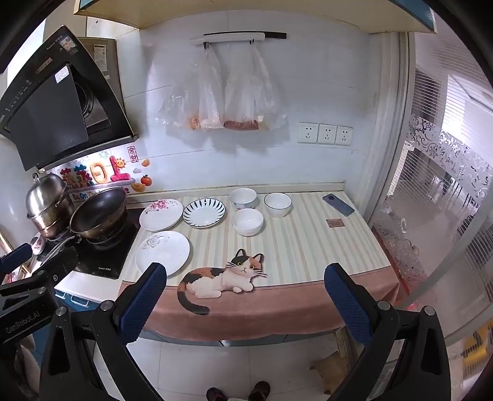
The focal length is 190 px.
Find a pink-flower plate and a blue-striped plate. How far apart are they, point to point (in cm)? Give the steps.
Pink-flower plate: pixel (161, 214), depth ≈ 79.4 cm
Blue-striped plate: pixel (203, 212), depth ≈ 79.2 cm
Gap across the image ≈ 19.9 cm
Depth gap = 79.4 − 79.2 = 0.2 cm
Straight-line distance = √(gap across the image² + depth gap²) = √(19.9² + 0.2²) = 19.9 cm
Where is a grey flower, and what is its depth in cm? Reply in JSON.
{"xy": [154, 240], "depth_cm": 66.4}
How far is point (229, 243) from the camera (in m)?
0.66
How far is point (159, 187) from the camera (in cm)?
84.7
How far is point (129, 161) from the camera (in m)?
0.74
